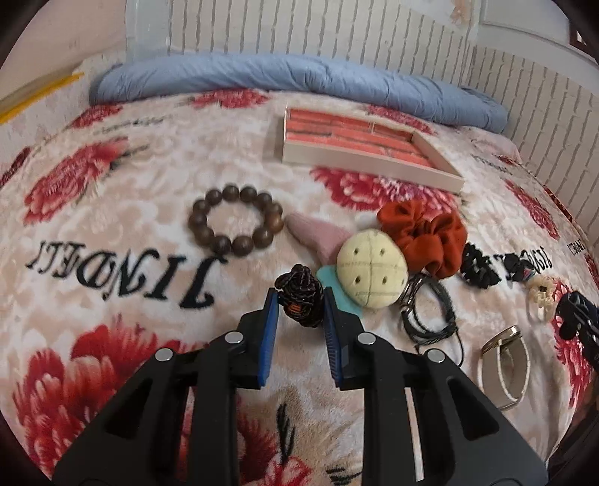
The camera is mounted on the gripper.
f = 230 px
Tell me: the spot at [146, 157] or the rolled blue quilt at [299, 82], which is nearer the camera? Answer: the spot at [146, 157]
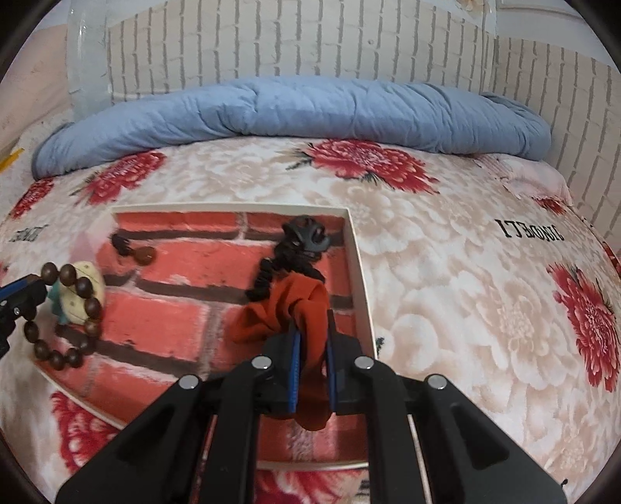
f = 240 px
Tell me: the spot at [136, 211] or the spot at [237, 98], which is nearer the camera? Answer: the spot at [136, 211]
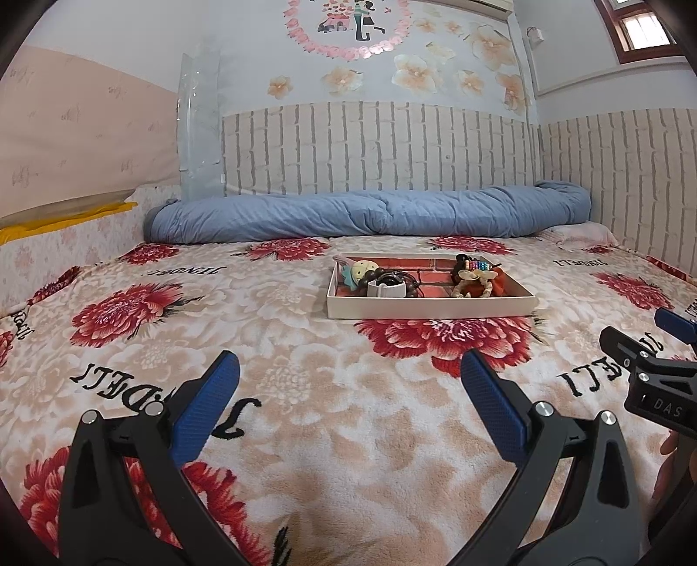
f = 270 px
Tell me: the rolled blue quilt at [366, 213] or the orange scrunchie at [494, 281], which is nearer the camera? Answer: the orange scrunchie
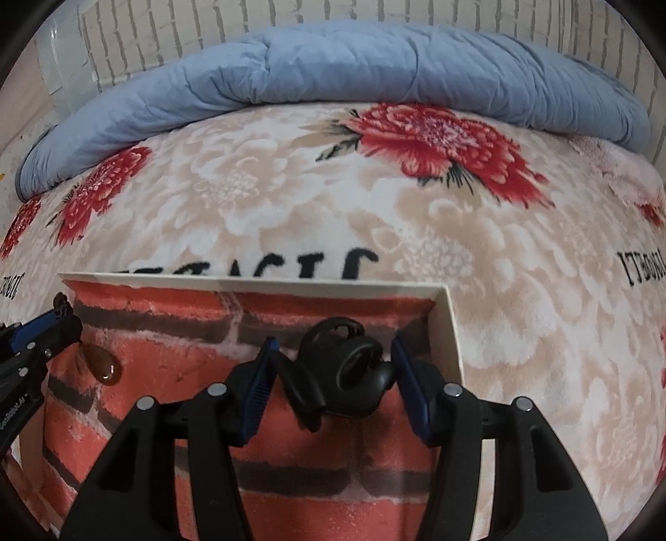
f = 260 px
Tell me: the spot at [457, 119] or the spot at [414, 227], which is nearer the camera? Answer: the spot at [414, 227]
